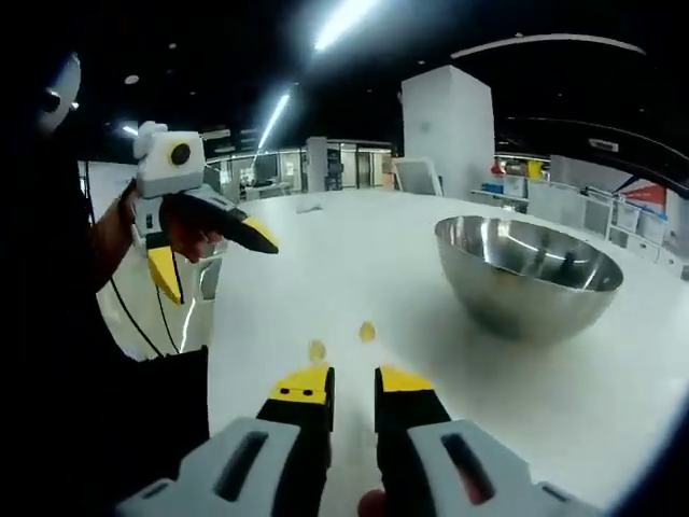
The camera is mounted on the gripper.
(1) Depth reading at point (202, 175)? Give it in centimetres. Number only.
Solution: 18.9
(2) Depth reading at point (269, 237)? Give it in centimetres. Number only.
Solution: 20.7
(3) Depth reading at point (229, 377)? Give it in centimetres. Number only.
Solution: 14.1
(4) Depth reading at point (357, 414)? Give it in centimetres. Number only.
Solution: 12.0
